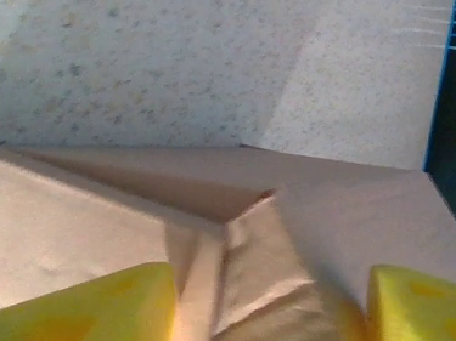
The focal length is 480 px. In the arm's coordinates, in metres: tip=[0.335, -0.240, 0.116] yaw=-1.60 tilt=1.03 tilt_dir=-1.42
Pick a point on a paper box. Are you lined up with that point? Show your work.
Paper box: pixel (93, 217)
Going straight down, the gripper lands at: (269, 286)
Gap right in the picture ≈ -0.004 m
Gap up in the picture ≈ 0.004 m
Picture right, in the arm's axes = (cos(yaw), sin(yaw)) = (cos(-1.60), sin(-1.60)) = (-0.029, -1.000)
Picture up, in the arm's axes = (-sin(yaw), cos(yaw)) = (1.000, -0.029)
Move = gap right × picture right + gap up × picture up = -0.004 × (-0.029, -1.000) + 0.004 × (1.000, -0.029) = (0.004, 0.004) m
Goal = tip + move = (0.335, -0.240) + (0.004, 0.004) = (0.339, -0.236) m
Length of the move = √(0.004² + 0.004²) = 0.006 m
Lined up (within 0.02 m)? 0.006 < 0.02, so yes
